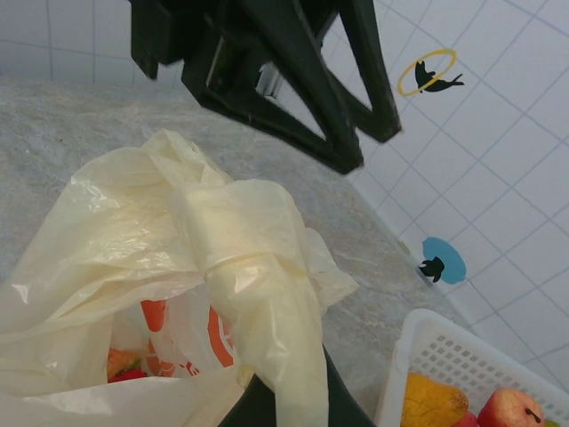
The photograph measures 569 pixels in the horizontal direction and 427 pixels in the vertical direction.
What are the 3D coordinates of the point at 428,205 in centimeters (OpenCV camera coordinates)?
(24.5, -1.6, 60.7)

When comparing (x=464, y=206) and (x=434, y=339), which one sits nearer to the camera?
(x=434, y=339)

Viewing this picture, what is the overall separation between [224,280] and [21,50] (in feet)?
2.31

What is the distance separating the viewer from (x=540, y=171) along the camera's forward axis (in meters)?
0.47

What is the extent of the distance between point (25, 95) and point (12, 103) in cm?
2.9

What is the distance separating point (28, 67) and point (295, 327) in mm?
728

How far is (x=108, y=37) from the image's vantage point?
24.17 inches

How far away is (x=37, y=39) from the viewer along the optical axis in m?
0.56

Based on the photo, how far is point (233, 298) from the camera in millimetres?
73

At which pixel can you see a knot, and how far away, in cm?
[233, 233], 7.9 cm

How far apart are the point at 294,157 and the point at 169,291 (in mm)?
563

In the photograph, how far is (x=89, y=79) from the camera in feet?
2.13

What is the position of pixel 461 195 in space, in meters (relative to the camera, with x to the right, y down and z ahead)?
(0.281, -0.030, 0.558)

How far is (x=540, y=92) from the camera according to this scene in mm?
458

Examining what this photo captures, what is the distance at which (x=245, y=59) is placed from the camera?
143 millimetres

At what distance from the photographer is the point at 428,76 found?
57.3cm

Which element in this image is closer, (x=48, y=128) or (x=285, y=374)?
(x=285, y=374)

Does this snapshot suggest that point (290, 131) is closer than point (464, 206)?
Yes
